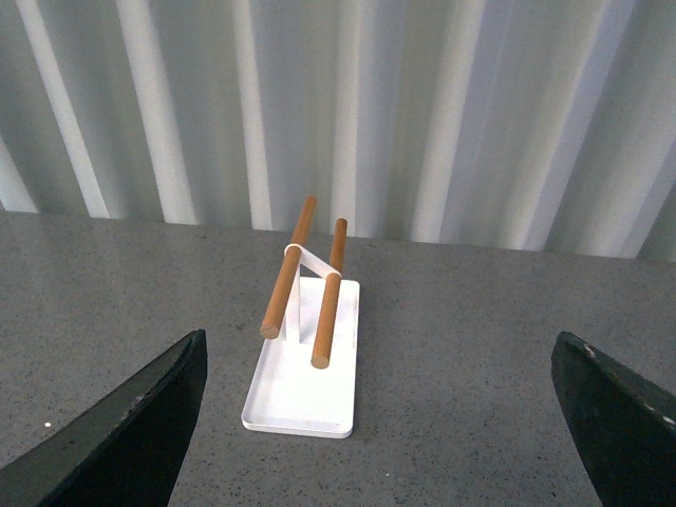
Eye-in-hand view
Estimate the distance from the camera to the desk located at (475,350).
Approximately 501 millimetres.

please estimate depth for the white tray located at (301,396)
Somewhere near 426 millimetres.

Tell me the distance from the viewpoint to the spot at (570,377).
It's roughly 93 millimetres from the lens.

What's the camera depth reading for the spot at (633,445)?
Somewhere near 76 millimetres.

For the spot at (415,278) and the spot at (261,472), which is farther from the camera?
I think the spot at (415,278).

